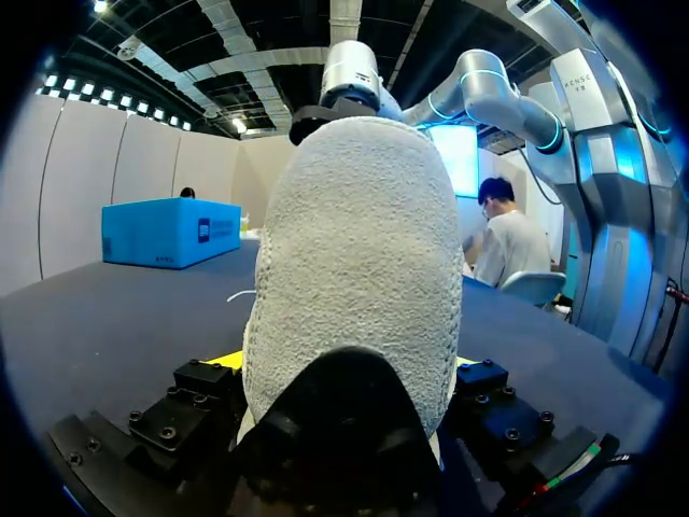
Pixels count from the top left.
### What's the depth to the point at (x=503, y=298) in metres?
0.33

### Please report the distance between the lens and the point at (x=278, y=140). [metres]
2.31

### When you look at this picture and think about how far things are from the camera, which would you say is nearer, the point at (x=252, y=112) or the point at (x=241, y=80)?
point at (x=241, y=80)

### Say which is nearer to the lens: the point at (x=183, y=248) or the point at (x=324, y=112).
point at (x=324, y=112)

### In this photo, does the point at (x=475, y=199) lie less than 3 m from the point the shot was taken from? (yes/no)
yes

